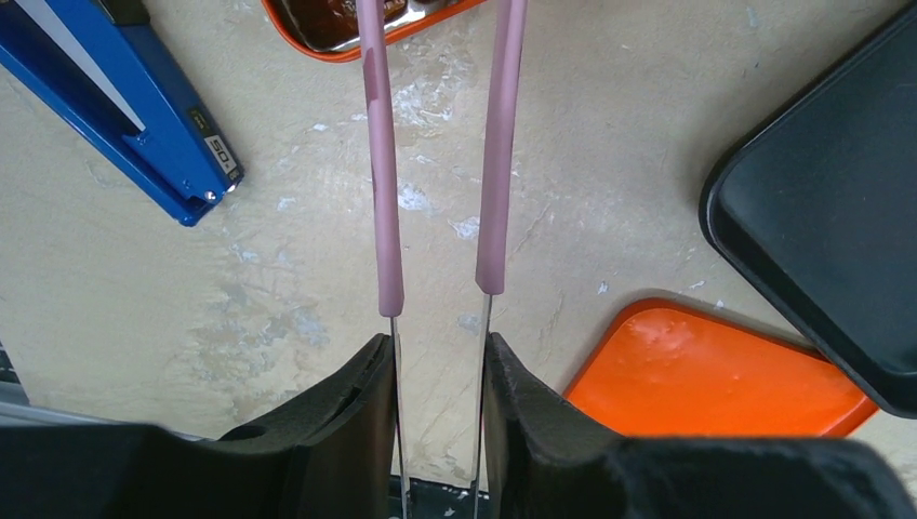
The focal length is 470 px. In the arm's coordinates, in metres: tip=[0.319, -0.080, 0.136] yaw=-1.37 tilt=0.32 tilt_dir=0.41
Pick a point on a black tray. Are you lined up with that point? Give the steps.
Black tray: pixel (810, 194)
Going straight down, the gripper lands at: (466, 198)
Offset right in the picture ≈ 0.178 m
Offset up in the picture ≈ 0.011 m
Picture right, in the arm's axes = (cos(yaw), sin(yaw)) = (cos(-1.37), sin(-1.37)) = (0.199, -0.980)
Picture up, in the arm's axes = (-sin(yaw), cos(yaw)) = (0.980, 0.199)
Move = offset right × picture right + offset up × picture up = 0.178 × (0.199, -0.980) + 0.011 × (0.980, 0.199) = (0.046, -0.172) m
New position = tip + move = (0.319, -0.080) + (0.046, -0.172) = (0.365, -0.252) m
Length of the move = √(0.046² + (-0.172)²) = 0.178 m
Lined up (within 0.02 m)? 0.178 ≥ 0.02, so no
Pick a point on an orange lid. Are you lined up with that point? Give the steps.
Orange lid: pixel (682, 375)
Going straight down, the gripper lands at: (466, 198)
Offset right in the picture ≈ 0.144 m
Offset up in the picture ≈ -0.119 m
Picture right, in the arm's axes = (cos(yaw), sin(yaw)) = (cos(-1.37), sin(-1.37)) = (0.199, -0.980)
Picture up, in the arm's axes = (-sin(yaw), cos(yaw)) = (0.980, 0.199)
Move = offset right × picture right + offset up × picture up = 0.144 × (0.199, -0.980) + (-0.119) × (0.980, 0.199) = (-0.088, -0.165) m
New position = tip + move = (0.319, -0.080) + (-0.088, -0.165) = (0.231, -0.245) m
Length of the move = √((-0.088)² + (-0.165)²) = 0.187 m
Lined up (within 0.02 m)? 0.187 ≥ 0.02, so no
